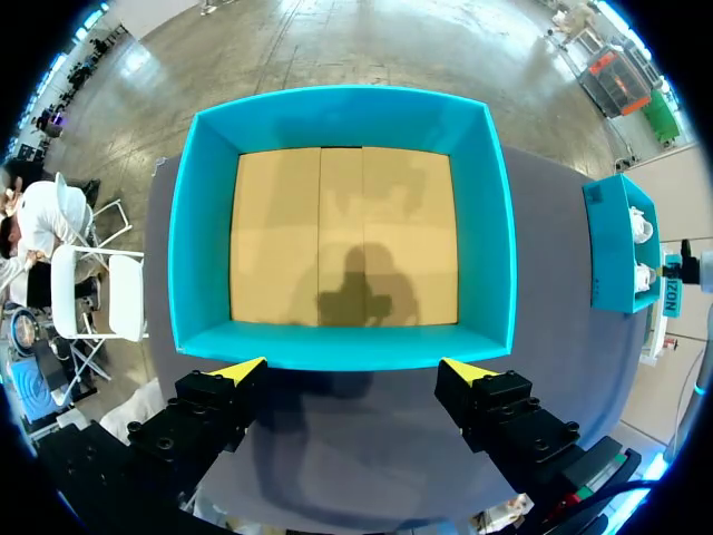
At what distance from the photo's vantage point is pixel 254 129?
0.890ft

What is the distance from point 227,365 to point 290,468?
255 millimetres

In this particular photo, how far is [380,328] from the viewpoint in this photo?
329mm

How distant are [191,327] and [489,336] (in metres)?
0.360

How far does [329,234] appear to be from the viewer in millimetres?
338

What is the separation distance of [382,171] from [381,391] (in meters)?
0.347

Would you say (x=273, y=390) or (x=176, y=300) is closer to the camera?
(x=176, y=300)

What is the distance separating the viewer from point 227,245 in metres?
0.331

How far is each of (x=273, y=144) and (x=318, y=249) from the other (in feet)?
0.614

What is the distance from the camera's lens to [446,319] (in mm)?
338

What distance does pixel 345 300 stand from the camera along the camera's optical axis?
1.109 ft

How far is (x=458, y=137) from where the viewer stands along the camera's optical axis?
0.921 feet

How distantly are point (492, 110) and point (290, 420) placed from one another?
1.783 m

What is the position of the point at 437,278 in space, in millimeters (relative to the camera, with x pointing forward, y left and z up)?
(339, -124, -7)

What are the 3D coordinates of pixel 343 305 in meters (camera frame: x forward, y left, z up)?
(0.338, 0.016, -0.047)

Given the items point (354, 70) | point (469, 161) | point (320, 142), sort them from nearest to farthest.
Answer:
point (469, 161) < point (320, 142) < point (354, 70)

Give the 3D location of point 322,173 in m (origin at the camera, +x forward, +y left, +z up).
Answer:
(0.337, 0.049, 0.153)

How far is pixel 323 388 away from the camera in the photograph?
34.2cm

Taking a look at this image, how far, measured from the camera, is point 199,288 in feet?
0.841

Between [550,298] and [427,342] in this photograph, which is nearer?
[427,342]

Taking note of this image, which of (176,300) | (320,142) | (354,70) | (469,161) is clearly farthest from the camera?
(354,70)

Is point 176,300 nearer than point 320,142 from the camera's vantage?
Yes

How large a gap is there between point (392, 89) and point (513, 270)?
0.236 meters
